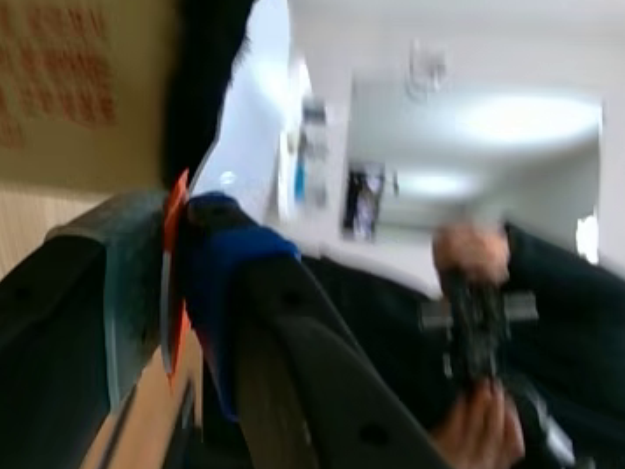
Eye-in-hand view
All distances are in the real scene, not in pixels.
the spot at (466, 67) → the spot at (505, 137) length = 347 millimeters
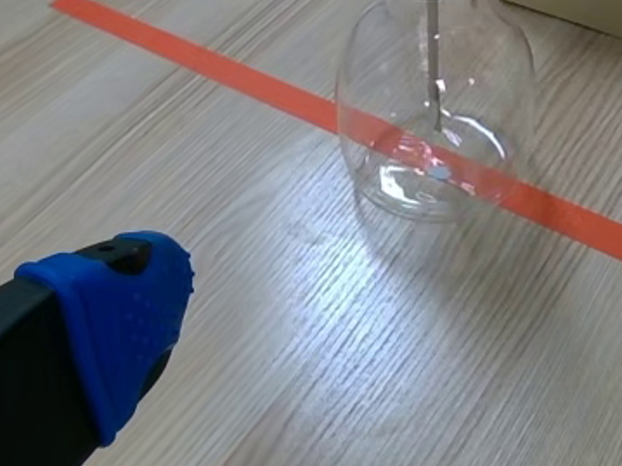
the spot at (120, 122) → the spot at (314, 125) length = 115 millimeters
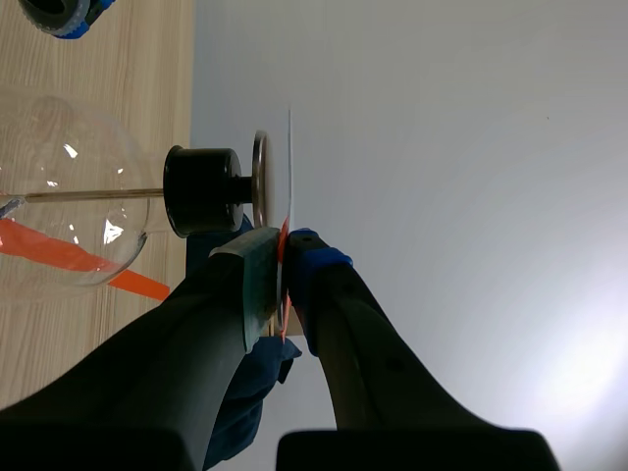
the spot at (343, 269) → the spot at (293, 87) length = 906 millimeters
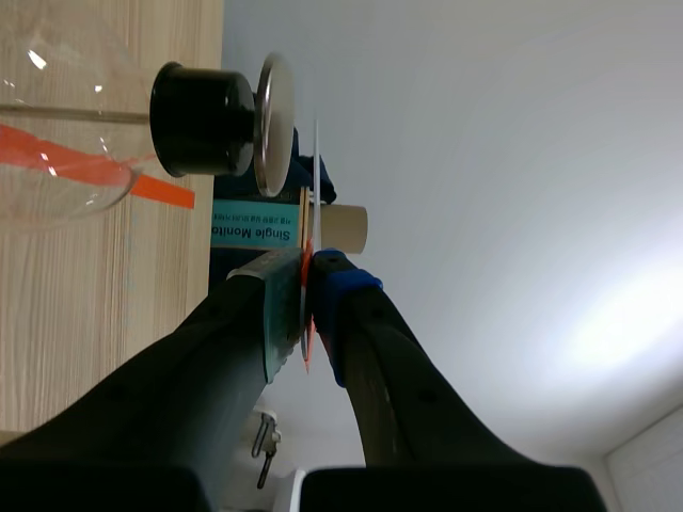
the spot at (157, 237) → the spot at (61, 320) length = 136 millimeters
